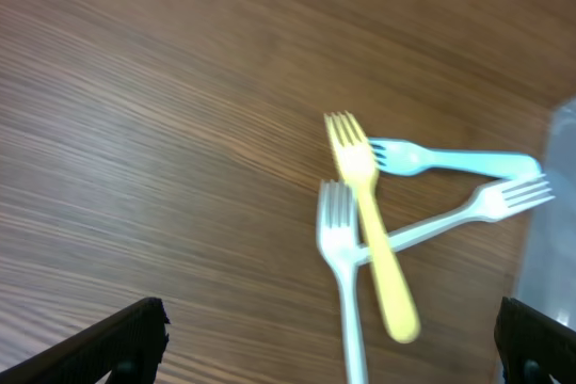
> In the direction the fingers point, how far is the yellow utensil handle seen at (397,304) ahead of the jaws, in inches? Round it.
The forward offset of the yellow utensil handle seen at (397,304) from the gripper's fingertips along the approach axis is 4 inches.
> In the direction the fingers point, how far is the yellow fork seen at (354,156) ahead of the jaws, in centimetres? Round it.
Along where the gripper points, the separation between its tips and the yellow fork seen at (354,156) is 15 centimetres.
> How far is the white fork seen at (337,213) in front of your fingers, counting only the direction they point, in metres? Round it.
The approach-axis offset between the TCP and the white fork seen at (337,213) is 0.14 metres.
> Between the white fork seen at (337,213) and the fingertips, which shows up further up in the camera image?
The white fork seen at (337,213) is further up in the camera image.
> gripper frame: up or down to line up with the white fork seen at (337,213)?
To aim directly at the white fork seen at (337,213), the end effector must shift, in its own frame, down.
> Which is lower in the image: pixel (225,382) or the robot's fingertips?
In the image, pixel (225,382) appears lower than the robot's fingertips.
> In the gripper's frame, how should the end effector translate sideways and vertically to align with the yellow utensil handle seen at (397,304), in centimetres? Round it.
The alignment correction needed for the yellow utensil handle seen at (397,304) in the gripper frame is 4 centimetres right and 9 centimetres down.
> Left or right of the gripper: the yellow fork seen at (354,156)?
To reach the yellow fork seen at (354,156), the hand has to go right.
